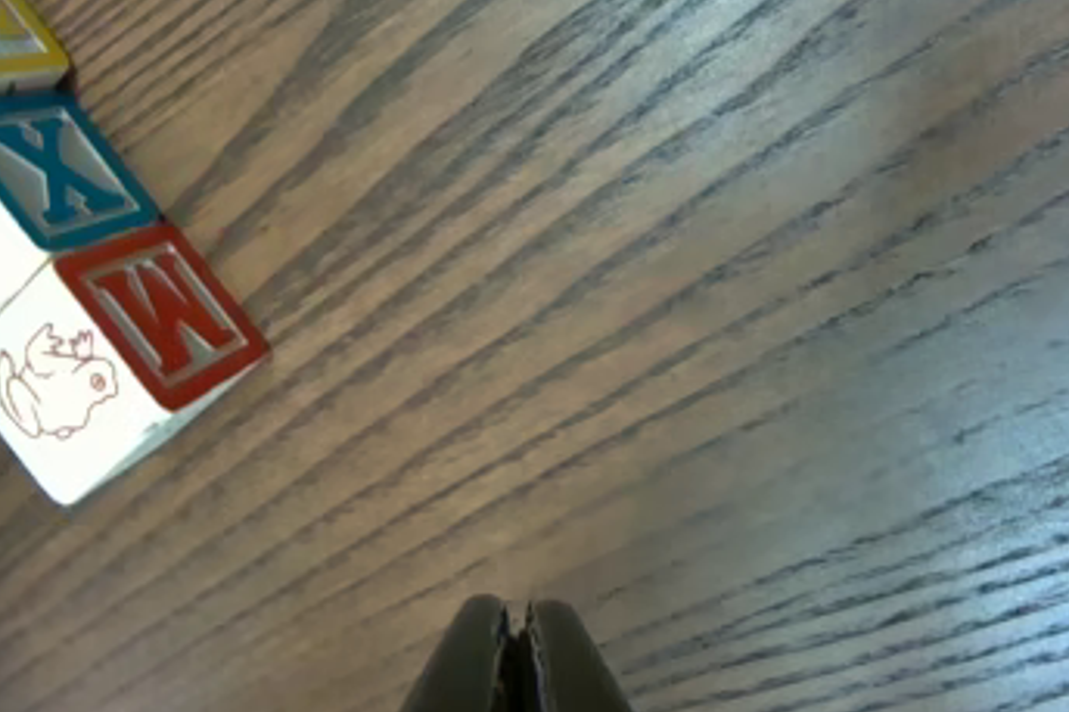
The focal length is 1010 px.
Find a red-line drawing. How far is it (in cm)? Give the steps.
Location: (57, 387)
Endpoints: (28, 345), (83, 424)
Apparent size = sqrt((83 - 28)^2 + (424 - 345)^2) = 96 px
True size: about 1.5 cm
Distance = focal length * true size / apparent size = 1010 * 1.5 / 96 = 15.8 cm
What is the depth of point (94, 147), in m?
0.172
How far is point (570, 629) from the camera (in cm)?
8.4
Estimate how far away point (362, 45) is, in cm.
15.7
